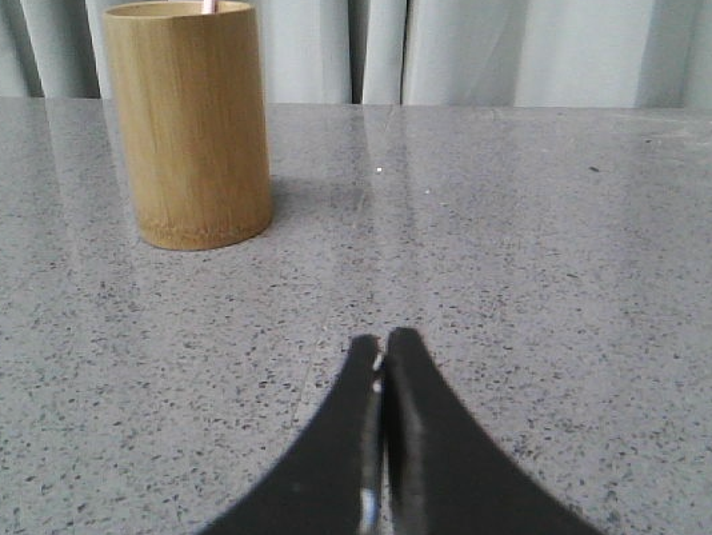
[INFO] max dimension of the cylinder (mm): 147
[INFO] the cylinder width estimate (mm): 75
